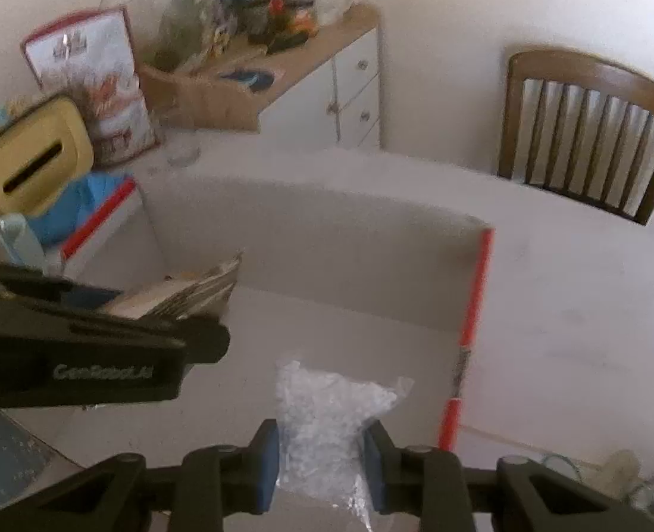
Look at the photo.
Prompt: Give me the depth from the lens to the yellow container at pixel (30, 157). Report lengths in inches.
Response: 17.5 in.

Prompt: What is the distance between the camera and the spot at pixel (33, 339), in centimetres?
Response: 9.1 cm.

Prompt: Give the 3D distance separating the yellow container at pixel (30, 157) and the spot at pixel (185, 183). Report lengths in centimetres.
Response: 28.8 cm.

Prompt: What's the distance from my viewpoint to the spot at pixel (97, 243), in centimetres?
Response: 30.6 cm.

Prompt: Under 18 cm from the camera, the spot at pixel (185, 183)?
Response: No.

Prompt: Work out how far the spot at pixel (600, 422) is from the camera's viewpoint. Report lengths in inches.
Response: 10.4 in.

